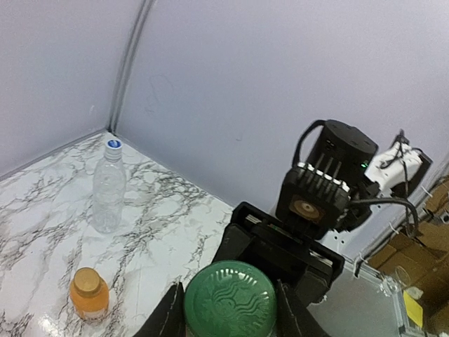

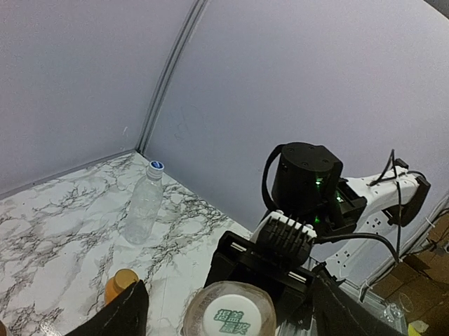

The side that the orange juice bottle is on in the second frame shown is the left.
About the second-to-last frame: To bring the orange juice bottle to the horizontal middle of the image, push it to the right.
